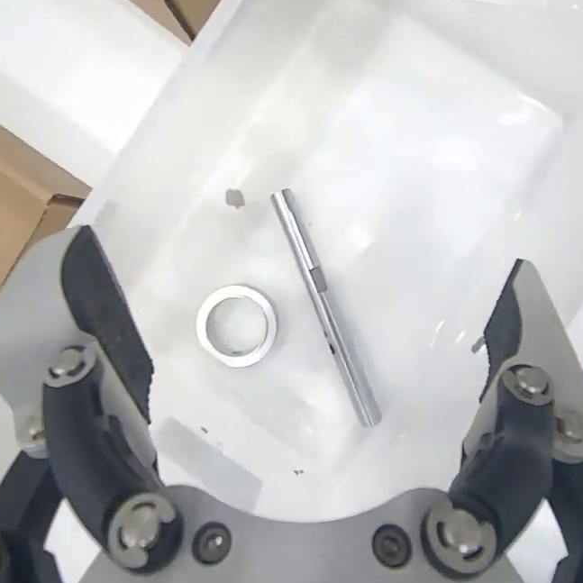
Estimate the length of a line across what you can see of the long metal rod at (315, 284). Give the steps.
Physical size ≈ 15.9 cm
Opposite edges: (278, 191), (372, 425)
Size in pixels = √((372 − 278)² + (425 − 191)²) = 252 px
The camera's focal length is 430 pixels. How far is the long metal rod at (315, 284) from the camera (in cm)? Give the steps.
Depth = focal length × physical size ÷ size in pixels = 430 × 15.9 ÷ 252 = 27.1 cm
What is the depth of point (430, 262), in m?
0.274
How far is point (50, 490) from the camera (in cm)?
8.3
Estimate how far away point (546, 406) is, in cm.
8.0
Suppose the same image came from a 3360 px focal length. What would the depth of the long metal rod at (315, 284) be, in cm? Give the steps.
Depth = focal length × physical size ÷ size in pixels = 3360 × 15.9 ÷ 252 = 212.0 cm
